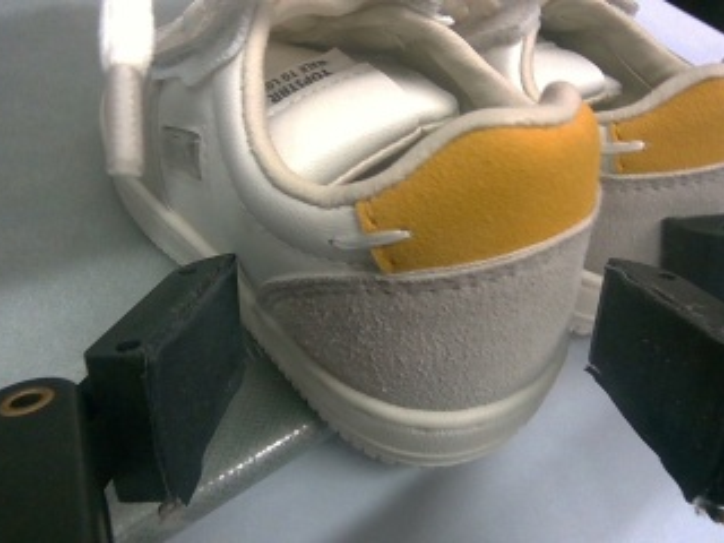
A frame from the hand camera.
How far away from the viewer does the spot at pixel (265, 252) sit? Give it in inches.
It's roughly 3.5in from the lens.
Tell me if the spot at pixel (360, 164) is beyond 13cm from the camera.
no
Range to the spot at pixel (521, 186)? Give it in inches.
Its depth is about 2.9in.
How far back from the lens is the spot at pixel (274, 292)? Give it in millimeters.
The camera is 88mm from the spot at pixel (274, 292).
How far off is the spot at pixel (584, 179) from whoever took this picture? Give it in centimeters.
Maybe 7.9cm.
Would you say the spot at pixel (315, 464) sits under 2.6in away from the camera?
no
